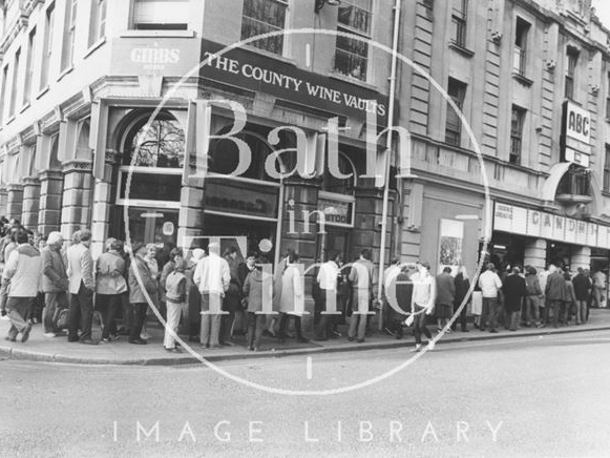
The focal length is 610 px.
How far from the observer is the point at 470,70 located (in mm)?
19721

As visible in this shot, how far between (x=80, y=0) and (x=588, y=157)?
19.8 m

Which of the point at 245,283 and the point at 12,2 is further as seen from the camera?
the point at 12,2

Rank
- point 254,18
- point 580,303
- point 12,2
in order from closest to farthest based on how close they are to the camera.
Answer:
point 254,18, point 580,303, point 12,2

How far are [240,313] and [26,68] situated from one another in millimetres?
13545

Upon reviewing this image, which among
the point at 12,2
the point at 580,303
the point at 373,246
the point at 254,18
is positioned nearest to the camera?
the point at 254,18

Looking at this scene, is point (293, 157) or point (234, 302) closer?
point (234, 302)

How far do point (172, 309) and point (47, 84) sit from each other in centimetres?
1040

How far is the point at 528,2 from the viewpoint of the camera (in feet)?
70.5

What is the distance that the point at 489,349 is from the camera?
13138mm

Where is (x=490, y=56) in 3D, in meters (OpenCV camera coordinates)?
(6.22, -5.78, 20.41)

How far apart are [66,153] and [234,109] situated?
472 cm

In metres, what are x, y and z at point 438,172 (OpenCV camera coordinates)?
(3.98, -1.68, 18.19)

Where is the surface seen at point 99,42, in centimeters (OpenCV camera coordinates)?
(-472, -428, 1401)

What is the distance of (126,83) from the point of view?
43.4 feet

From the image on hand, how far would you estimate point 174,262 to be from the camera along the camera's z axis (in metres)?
11.1

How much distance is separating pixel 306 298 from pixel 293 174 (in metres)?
3.01

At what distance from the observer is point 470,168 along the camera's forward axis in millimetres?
19658

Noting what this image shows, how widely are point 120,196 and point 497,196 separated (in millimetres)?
12640

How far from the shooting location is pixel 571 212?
23505 mm

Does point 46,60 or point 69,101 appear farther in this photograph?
point 46,60

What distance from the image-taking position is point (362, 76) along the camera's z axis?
1656 centimetres

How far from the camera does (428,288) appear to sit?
500 inches
